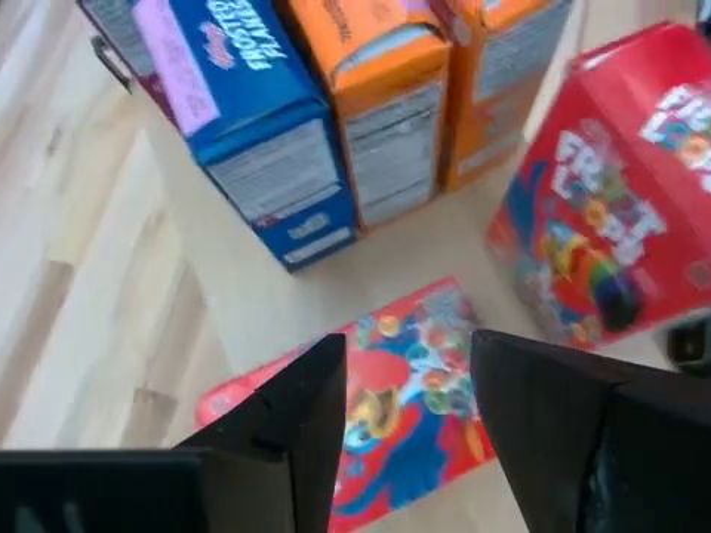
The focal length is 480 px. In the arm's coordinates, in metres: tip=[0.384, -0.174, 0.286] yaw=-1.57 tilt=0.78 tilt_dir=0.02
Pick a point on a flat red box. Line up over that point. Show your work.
Flat red box: pixel (381, 393)
Going straight down, the gripper lands at: (390, 418)
Error right in the image ≈ -0.004 m
Error up in the image ≈ 0.010 m
Image right, in the arm's axes = (cos(yaw), sin(yaw)) = (cos(-1.57), sin(-1.57)) = (0.001, -1.000)
Image up, in the arm's axes = (-sin(yaw), cos(yaw)) = (1.000, 0.001)
Move = error right × image right + error up × image up = -0.004 × (0.001, -1.000) + 0.010 × (1.000, 0.001) = (0.010, 0.004) m
New position = tip + move = (0.384, -0.174) + (0.010, 0.004) = (0.394, -0.170) m
Distance to move = √(0.010² + 0.004²) = 0.011 m
Lined up before the move (within 0.02 m)? 0.011 < 0.02, so yes
